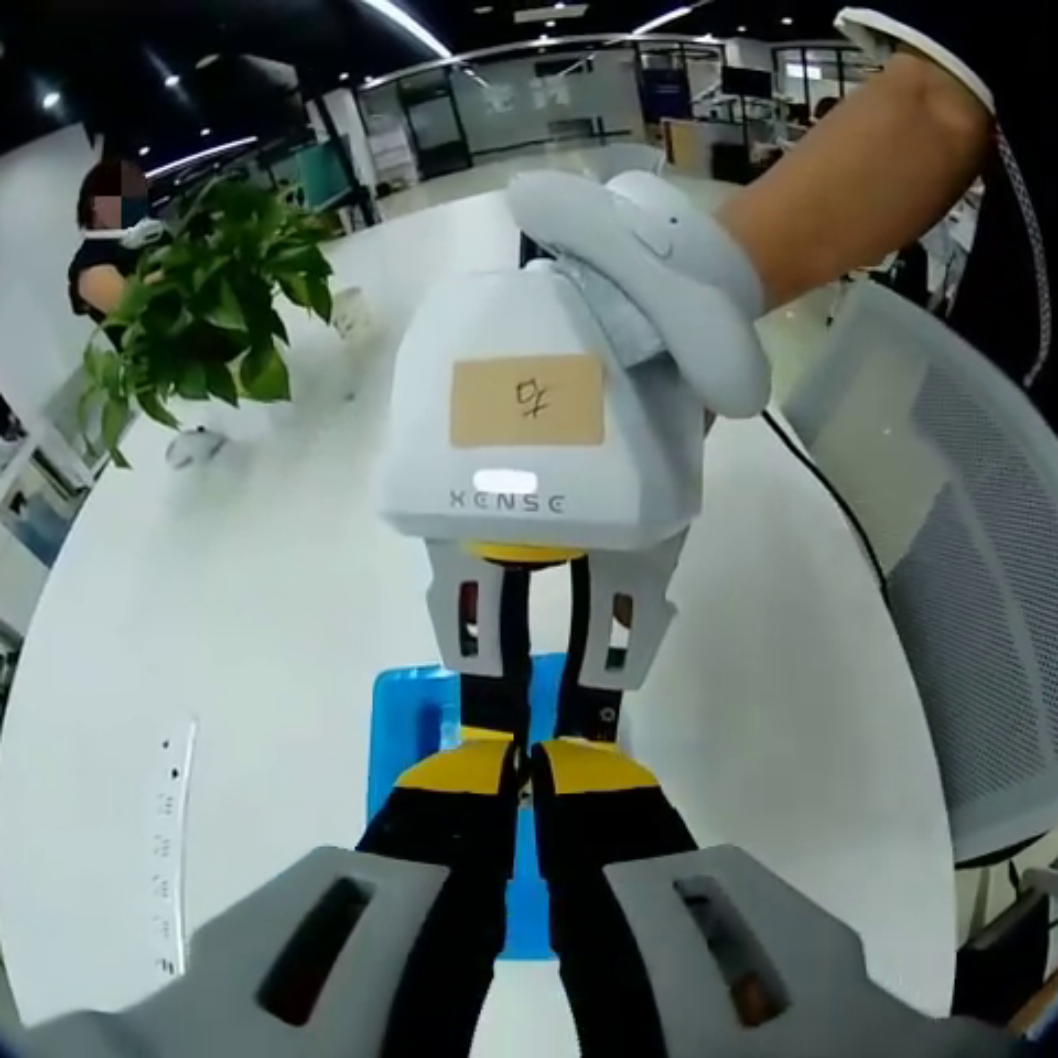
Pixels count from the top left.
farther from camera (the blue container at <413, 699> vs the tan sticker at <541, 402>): the blue container
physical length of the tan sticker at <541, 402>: 2.4 centimetres
